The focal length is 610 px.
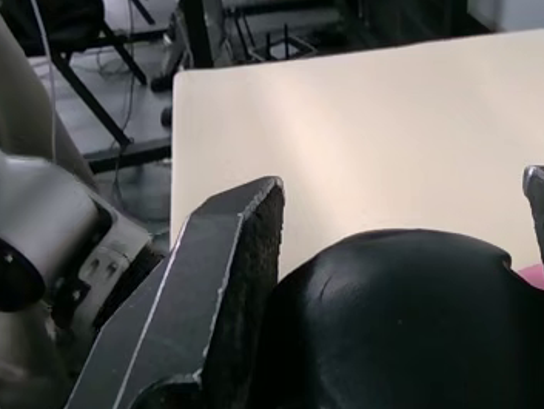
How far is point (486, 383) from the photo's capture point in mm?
67

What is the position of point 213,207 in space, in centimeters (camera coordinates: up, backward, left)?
(0.0, -8.2, 0.8)

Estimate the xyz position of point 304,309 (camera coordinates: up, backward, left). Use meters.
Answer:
(-0.014, -0.080, -0.004)

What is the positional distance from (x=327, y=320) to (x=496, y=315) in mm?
21

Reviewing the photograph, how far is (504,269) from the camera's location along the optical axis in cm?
8.2

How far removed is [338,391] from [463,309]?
19 mm

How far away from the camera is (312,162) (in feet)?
2.115

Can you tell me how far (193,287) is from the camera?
0.222 feet

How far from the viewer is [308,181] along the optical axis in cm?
61.7

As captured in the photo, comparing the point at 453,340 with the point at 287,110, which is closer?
the point at 453,340

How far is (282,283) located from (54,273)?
292 millimetres

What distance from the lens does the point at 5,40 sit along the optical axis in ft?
3.096

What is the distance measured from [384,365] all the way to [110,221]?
0.321 metres

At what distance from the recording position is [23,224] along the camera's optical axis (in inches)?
13.84

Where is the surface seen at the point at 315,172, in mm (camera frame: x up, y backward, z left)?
(34, -628, -43)

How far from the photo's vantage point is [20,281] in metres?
0.346

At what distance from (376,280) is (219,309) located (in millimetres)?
23

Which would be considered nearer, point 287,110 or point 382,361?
point 382,361

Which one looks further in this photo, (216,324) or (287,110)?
(287,110)

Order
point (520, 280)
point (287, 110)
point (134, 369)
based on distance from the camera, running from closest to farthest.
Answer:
1. point (134, 369)
2. point (520, 280)
3. point (287, 110)

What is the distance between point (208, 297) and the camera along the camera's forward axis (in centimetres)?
6.6

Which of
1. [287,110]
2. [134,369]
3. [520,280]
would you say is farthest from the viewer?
[287,110]
